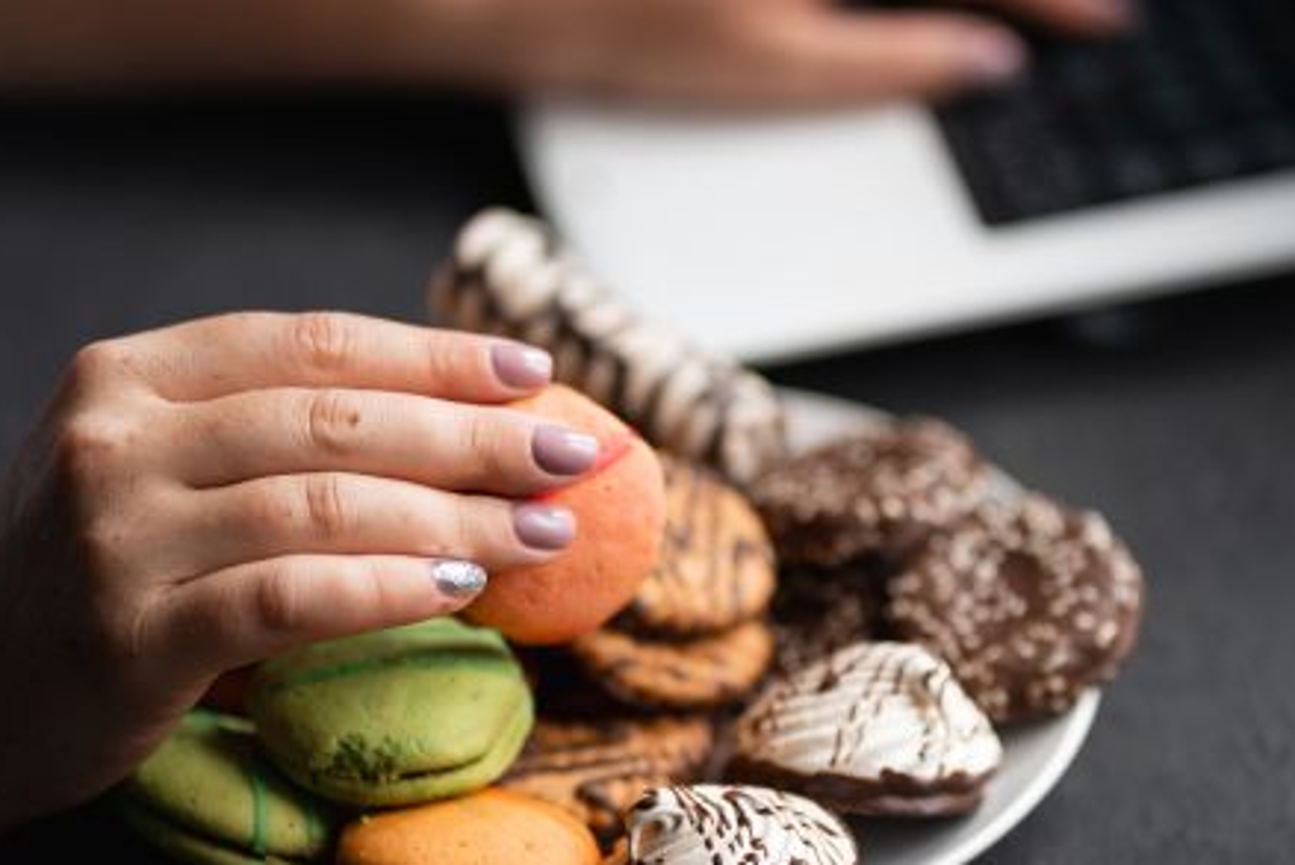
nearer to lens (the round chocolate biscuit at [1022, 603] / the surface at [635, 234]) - the round chocolate biscuit at [1022, 603]
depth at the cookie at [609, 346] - 53.0 cm
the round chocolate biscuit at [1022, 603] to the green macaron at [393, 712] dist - 12.3 cm
